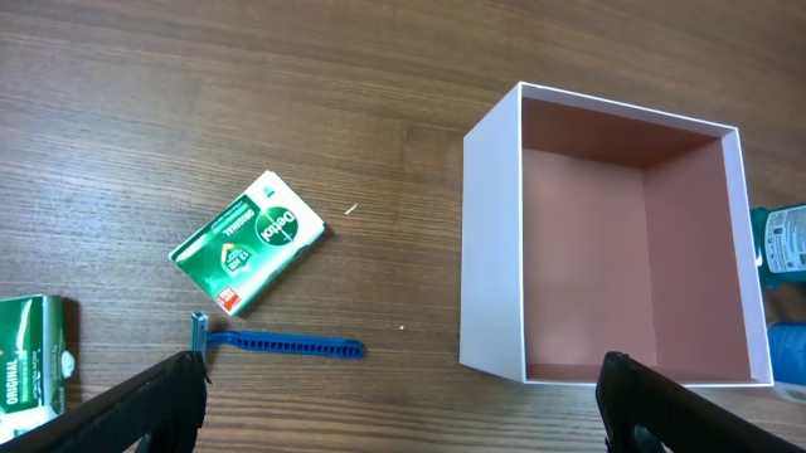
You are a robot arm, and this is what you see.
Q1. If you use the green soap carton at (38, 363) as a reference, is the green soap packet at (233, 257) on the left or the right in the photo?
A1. right

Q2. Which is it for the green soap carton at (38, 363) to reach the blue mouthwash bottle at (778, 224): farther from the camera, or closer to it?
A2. farther

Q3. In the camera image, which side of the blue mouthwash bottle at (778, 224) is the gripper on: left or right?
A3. left

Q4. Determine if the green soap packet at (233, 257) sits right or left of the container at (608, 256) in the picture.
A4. left

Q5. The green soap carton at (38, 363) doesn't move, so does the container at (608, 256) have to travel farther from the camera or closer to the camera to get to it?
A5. closer

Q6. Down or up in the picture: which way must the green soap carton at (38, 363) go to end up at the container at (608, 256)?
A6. up

